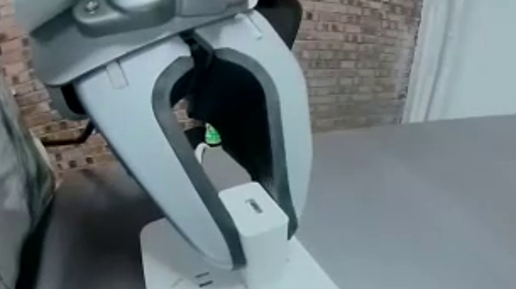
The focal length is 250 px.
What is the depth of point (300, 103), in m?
0.13
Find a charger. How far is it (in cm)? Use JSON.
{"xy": [252, 212], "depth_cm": 11.4}
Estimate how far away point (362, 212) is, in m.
0.20
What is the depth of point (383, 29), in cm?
149.0
